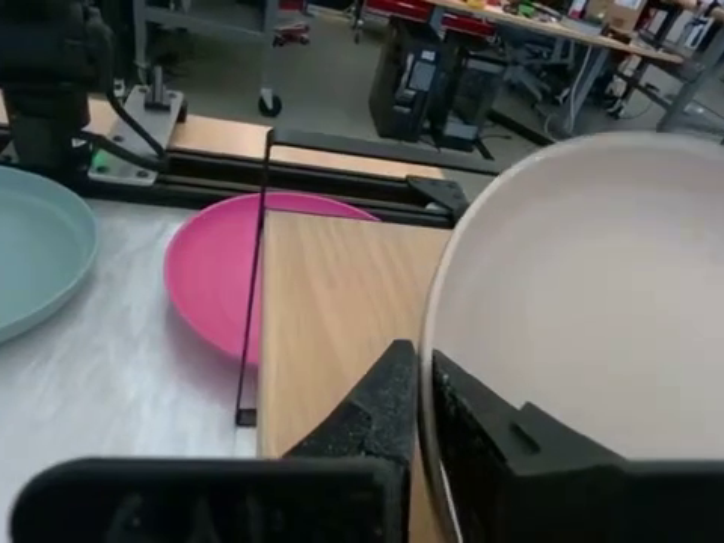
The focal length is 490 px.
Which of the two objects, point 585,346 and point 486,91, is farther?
point 486,91

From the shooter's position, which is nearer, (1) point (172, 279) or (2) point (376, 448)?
(2) point (376, 448)

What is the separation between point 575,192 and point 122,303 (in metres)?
0.29

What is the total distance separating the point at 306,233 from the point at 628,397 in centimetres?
12.1

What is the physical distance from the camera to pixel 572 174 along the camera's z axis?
150 mm

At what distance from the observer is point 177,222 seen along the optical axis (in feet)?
1.30

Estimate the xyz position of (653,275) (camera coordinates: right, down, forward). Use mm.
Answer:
(96, 1, 157)

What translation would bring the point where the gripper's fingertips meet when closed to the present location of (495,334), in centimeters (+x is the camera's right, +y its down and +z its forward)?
(2.5, -0.2, 2.8)

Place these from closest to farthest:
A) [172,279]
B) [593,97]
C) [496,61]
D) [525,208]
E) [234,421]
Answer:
[525,208], [234,421], [172,279], [496,61], [593,97]

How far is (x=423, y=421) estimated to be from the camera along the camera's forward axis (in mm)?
92

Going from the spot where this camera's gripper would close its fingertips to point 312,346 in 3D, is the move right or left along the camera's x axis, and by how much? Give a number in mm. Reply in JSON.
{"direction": "left", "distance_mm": 27}

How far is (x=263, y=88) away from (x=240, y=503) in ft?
8.75

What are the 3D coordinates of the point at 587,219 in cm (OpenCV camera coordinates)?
(7.2, -1.7, 15.5)

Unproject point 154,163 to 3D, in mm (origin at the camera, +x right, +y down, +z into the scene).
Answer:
(-176, -92, 417)

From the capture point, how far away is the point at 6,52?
32.6 cm

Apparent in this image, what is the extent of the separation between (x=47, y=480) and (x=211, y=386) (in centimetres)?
26.9

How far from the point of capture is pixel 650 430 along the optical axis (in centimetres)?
14.1

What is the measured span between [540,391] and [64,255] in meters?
0.33

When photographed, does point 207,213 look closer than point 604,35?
Yes

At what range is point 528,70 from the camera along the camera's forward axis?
3.40 m

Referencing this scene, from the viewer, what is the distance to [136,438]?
0.26 metres

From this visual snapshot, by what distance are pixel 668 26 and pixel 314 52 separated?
2.24 metres

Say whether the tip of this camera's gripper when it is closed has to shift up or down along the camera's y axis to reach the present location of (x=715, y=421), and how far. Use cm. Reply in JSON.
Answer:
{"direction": "down", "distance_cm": 2.6}

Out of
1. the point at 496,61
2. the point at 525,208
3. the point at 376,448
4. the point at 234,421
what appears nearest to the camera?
the point at 376,448

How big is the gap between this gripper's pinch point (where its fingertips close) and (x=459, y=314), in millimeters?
27

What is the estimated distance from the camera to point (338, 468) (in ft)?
0.12

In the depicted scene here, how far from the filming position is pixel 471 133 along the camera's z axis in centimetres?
274.2
